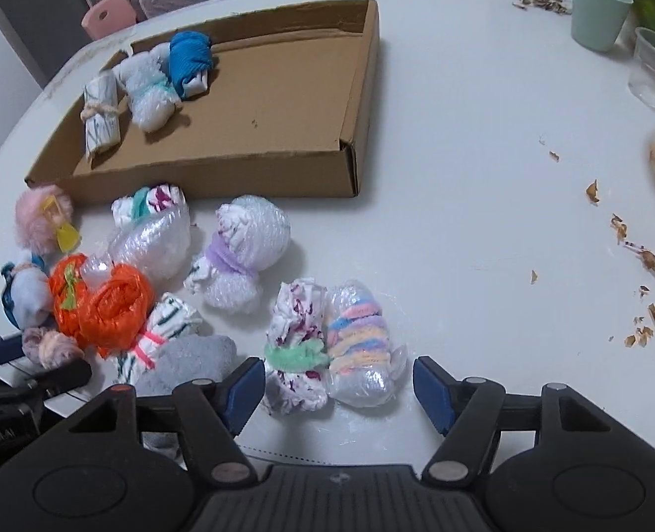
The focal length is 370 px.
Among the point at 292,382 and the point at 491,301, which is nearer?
the point at 292,382

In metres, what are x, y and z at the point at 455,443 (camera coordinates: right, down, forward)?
(0.025, 0.035, 0.063)

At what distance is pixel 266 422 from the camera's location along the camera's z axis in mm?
183

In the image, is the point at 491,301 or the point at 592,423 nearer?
the point at 592,423

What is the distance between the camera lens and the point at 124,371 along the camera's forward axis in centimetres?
18.0

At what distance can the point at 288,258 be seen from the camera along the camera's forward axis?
22.7 cm

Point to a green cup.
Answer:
(599, 12)

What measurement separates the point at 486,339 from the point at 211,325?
0.526ft

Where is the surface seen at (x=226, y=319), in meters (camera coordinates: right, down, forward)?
(-0.061, 0.032, 0.215)

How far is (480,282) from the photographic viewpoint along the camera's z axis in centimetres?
19.7

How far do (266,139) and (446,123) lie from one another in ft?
0.46

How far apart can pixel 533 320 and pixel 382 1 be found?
0.43 m

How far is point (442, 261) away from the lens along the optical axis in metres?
0.21

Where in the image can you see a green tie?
(296, 347)

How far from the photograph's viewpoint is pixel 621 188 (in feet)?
0.68

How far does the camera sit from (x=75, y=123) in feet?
1.04

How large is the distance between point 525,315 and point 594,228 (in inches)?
3.43

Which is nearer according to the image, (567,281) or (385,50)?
(567,281)

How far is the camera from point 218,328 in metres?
0.21
